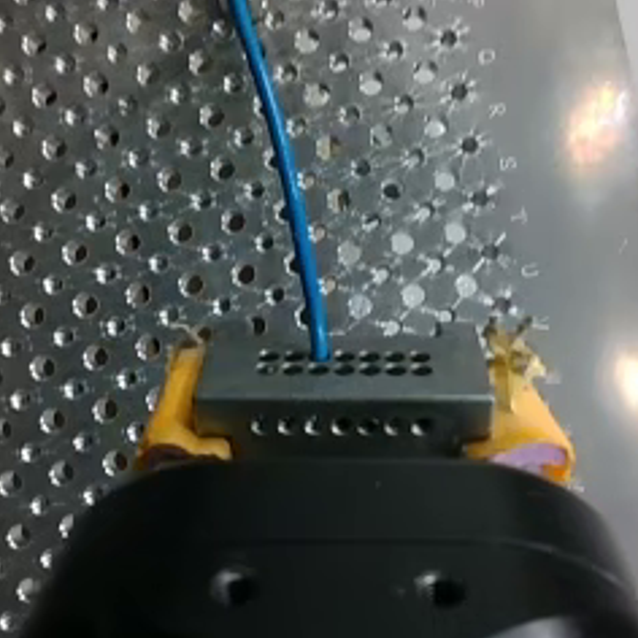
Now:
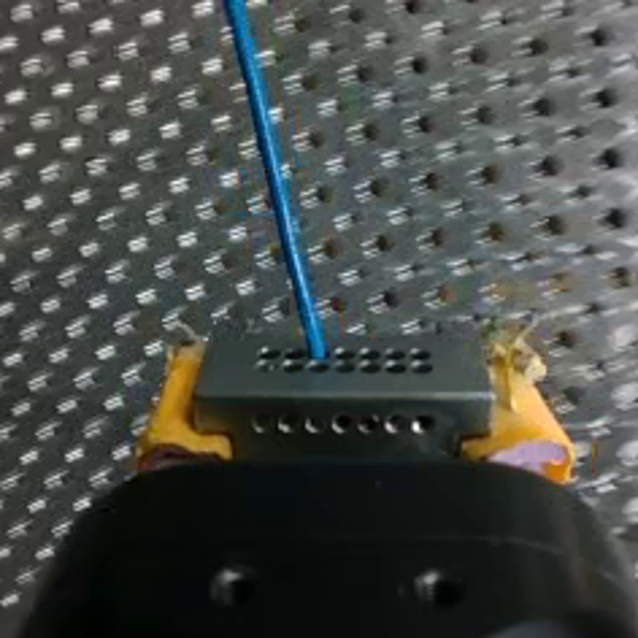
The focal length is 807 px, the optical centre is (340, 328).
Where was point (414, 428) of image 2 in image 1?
moved
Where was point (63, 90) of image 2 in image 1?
out of view
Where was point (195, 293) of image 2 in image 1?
out of view
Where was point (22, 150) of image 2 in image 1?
out of view
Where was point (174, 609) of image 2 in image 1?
on the gripper
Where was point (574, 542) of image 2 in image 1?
on the gripper
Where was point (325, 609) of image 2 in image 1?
on the gripper
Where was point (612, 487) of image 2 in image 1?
out of view
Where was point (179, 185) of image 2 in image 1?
out of view
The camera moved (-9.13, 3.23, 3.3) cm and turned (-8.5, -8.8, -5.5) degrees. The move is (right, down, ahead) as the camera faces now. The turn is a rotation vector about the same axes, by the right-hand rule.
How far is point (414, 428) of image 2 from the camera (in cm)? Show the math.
In image 1: it moved, so can't triangulate
Depth by eye ≈ 11.7 cm
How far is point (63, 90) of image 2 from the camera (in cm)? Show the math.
In image 1: out of view, so can't triangulate
Depth by eye ≈ 30.7 cm
